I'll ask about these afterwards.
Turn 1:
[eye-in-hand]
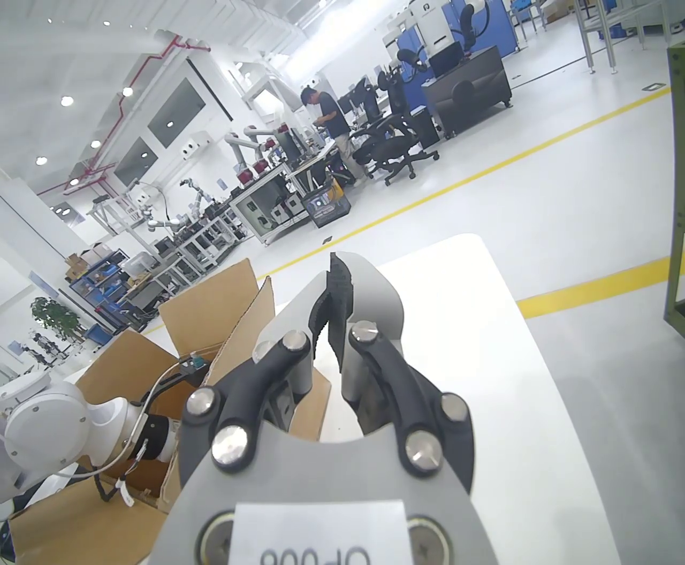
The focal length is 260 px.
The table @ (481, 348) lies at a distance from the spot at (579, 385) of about 0.72 m.
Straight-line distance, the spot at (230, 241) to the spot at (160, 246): 1.38 m.
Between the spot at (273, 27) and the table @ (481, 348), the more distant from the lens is the spot at (273, 27).
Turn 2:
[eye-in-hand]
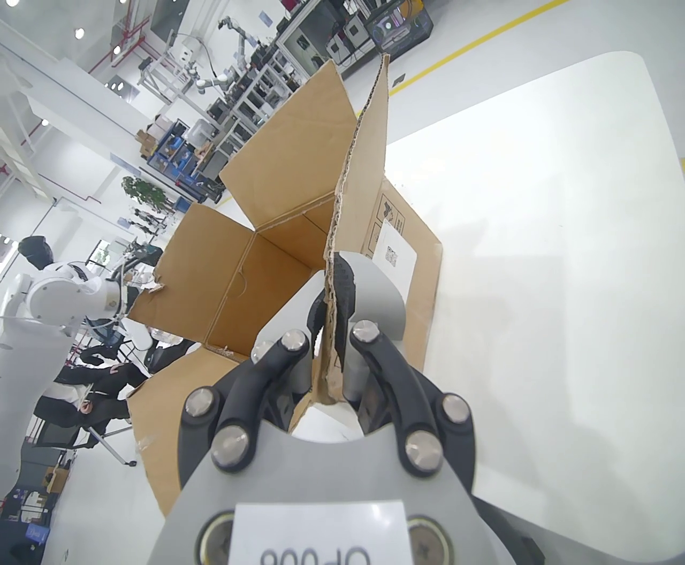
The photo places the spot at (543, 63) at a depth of 1.16 m.
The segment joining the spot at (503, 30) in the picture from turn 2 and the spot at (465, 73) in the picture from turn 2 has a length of 0.38 m.
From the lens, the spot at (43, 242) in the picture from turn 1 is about 4.50 m away.
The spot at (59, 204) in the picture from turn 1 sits 5.24 m from the camera.
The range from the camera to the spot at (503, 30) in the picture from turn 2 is 1.49 m.
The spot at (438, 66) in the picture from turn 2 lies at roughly 1.83 m from the camera.
